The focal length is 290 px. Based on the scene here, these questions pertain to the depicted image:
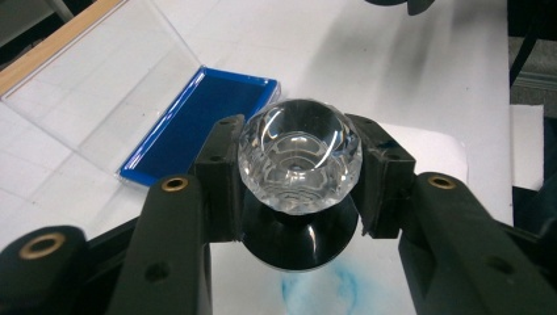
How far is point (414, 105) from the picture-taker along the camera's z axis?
24.8 centimetres

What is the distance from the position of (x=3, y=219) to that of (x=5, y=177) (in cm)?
4.7

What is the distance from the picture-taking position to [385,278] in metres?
0.17

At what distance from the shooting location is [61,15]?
138.3 cm

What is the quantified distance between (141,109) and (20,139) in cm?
12.3

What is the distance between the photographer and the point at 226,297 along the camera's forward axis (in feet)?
0.58

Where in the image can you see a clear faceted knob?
(300, 156)

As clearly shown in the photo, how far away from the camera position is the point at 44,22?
1474 mm

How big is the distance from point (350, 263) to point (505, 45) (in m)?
0.27

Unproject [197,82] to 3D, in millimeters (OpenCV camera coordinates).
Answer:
(-79, -73, 275)

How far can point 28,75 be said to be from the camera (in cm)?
37.2

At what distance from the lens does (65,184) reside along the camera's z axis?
24.3 centimetres

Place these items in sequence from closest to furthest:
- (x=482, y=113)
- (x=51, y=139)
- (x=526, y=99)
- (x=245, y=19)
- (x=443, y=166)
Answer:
(x=443, y=166), (x=482, y=113), (x=51, y=139), (x=245, y=19), (x=526, y=99)

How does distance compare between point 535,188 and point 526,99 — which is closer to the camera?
point 535,188

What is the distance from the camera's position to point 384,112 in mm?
248

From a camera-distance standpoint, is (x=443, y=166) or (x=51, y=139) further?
(x=51, y=139)

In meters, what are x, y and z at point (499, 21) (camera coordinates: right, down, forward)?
(0.234, -0.144, 0.299)
